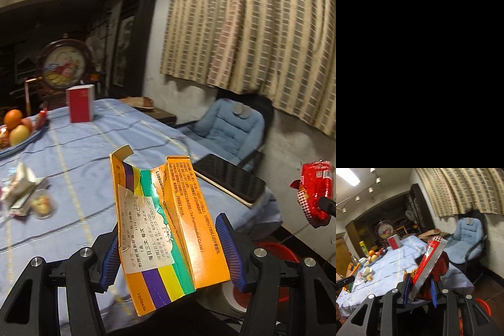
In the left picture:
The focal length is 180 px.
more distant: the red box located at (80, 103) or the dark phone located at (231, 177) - The red box
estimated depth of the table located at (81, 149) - 46.1 cm
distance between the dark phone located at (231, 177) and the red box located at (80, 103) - 59.2 cm
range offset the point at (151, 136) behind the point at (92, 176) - 18.0 cm
